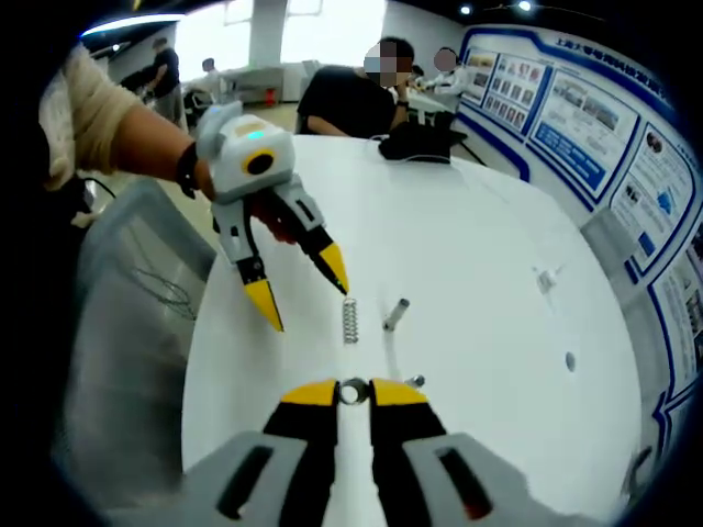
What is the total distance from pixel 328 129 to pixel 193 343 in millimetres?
1008

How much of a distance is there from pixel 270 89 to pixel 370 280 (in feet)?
14.35

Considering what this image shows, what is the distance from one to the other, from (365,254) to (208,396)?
27.9 centimetres

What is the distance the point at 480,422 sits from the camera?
20.6cm

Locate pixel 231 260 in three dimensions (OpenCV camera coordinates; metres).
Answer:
(-0.106, -0.009, 0.178)

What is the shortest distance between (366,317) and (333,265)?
0.310ft

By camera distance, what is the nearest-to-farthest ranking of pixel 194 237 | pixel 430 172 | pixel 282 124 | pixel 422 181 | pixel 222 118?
1. pixel 222 118
2. pixel 194 237
3. pixel 422 181
4. pixel 430 172
5. pixel 282 124

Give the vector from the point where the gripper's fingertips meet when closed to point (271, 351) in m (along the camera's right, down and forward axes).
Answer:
(-0.095, 0.026, 0.106)

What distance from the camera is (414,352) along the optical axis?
0.26 m

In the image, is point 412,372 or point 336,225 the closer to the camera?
point 412,372

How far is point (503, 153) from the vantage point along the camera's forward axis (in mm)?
2229

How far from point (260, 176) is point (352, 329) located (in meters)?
0.19

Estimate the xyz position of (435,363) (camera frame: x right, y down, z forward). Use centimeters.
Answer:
(9.6, 11.0, 25.0)

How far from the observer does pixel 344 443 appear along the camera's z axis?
0.18 metres

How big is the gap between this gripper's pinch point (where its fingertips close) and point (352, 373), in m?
0.12

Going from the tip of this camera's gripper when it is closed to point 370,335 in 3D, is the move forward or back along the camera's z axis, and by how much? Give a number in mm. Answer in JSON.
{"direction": "forward", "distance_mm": 137}

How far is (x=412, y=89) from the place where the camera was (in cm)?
204.8

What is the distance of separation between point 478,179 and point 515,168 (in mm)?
2345

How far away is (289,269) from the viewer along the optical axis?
301 mm

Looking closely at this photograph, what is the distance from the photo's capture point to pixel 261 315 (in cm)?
25.5

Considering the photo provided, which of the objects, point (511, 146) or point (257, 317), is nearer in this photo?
point (257, 317)

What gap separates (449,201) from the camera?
472 millimetres

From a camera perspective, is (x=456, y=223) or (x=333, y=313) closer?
(x=333, y=313)

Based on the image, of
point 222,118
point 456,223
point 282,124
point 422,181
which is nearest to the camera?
point 222,118

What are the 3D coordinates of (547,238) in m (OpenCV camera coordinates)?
(0.546, -0.094, 0.486)

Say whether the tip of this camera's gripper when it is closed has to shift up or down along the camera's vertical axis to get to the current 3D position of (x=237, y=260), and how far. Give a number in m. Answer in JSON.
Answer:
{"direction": "up", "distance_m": 0.071}

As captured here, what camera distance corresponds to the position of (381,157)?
55.4 cm
